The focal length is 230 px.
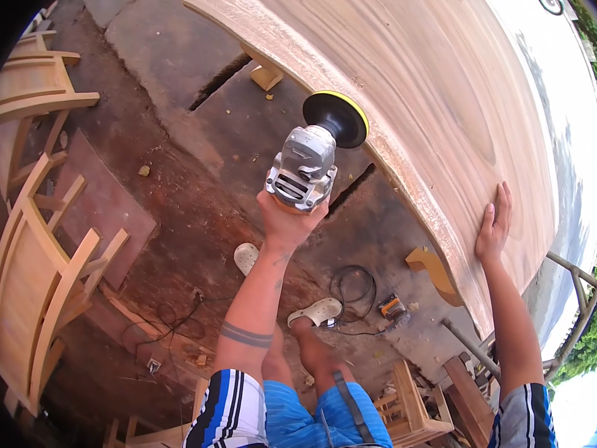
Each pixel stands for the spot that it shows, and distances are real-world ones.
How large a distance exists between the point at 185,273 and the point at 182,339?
17.64 inches

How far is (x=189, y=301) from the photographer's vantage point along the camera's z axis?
96.2 cm

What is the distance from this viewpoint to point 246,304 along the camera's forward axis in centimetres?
32.0

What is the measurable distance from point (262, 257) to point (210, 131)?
539 mm

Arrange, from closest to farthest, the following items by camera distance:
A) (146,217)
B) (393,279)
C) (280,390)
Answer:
(280,390) → (146,217) → (393,279)

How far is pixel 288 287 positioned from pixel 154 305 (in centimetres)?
72.5

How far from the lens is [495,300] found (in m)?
0.280

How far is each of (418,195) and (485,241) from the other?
0.598ft

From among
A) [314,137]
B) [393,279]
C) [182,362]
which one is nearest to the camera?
[314,137]

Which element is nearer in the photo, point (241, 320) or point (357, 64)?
point (357, 64)

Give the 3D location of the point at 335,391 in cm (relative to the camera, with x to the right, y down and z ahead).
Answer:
(9.1, 44.4, 48.8)

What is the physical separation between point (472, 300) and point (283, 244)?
0.440 metres

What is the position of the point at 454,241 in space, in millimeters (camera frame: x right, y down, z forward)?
(265, 28, 328)

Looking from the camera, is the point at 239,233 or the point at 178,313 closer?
the point at 239,233

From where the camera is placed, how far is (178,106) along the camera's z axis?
0.615m

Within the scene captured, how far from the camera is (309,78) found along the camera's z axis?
23.5 cm

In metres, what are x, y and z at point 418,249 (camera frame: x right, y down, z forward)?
(0.502, 0.106, 0.872)

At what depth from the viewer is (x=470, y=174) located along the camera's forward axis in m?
0.298

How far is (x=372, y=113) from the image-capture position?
0.256 meters

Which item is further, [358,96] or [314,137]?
[358,96]

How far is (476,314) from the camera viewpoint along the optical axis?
0.409 meters

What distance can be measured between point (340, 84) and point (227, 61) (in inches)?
23.69

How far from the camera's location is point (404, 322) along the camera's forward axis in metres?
0.847
